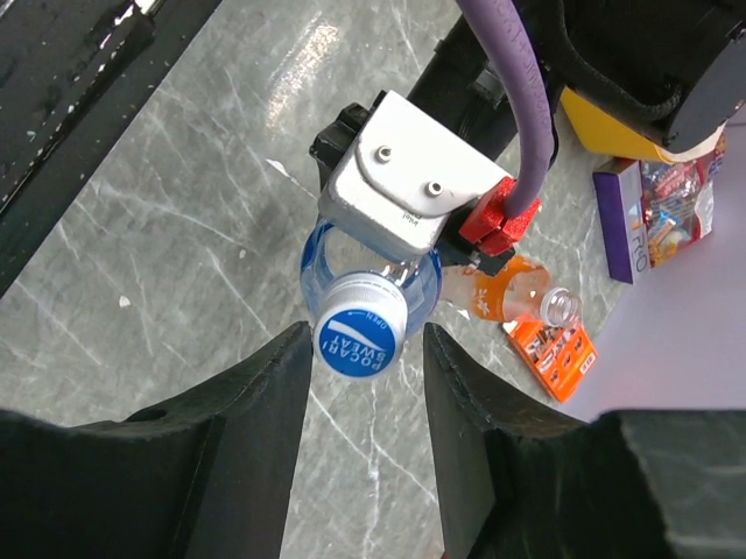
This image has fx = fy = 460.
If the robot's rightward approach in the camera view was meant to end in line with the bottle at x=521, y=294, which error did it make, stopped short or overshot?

stopped short

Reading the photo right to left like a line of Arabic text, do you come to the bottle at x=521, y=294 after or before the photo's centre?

before

